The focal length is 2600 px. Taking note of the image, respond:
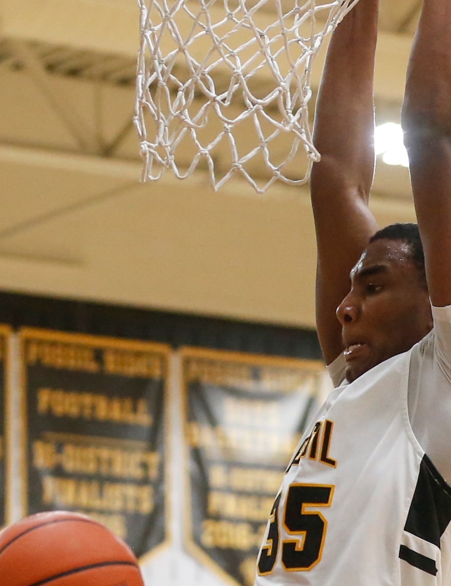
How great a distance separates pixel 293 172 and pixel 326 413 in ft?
35.5

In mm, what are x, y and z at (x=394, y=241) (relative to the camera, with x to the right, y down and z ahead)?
(337, -103, 5180)

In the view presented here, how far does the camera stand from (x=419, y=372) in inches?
189

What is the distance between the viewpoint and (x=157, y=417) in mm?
16212

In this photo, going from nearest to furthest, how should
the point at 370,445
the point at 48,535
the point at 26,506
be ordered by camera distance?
the point at 370,445 → the point at 48,535 → the point at 26,506

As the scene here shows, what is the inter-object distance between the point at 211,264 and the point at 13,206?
159cm

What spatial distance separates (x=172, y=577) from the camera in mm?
15820

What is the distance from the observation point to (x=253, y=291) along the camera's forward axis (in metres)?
17.5

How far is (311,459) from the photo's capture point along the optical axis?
4.82m

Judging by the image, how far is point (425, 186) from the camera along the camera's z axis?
4.64 meters

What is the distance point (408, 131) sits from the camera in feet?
15.8

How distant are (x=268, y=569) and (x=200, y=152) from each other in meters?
1.07

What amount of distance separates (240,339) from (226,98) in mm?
11393

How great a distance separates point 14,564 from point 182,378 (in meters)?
9.21

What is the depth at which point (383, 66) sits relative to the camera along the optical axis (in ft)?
42.5

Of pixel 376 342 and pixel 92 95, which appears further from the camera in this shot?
pixel 92 95

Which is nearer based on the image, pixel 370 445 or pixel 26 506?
pixel 370 445

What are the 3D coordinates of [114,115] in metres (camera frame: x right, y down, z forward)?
(-0.67, -1.07, 15.73)

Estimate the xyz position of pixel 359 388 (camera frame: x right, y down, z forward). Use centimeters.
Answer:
(25, 18, 488)

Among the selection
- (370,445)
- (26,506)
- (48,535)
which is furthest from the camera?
(26,506)

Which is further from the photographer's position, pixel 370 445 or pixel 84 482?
pixel 84 482

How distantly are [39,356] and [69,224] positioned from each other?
1.14 m

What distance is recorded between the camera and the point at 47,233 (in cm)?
1665
